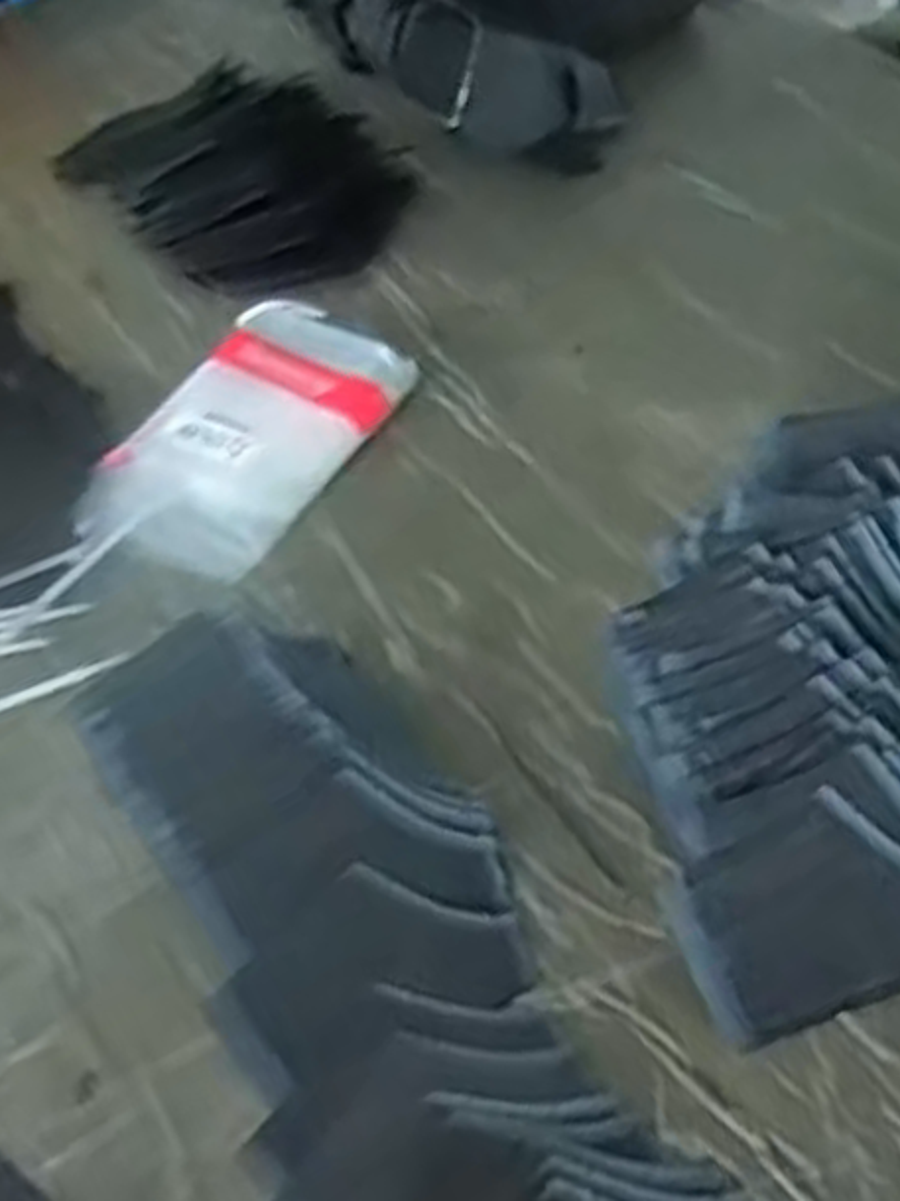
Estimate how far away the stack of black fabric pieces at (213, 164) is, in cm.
88.1
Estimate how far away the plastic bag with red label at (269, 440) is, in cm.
71.8
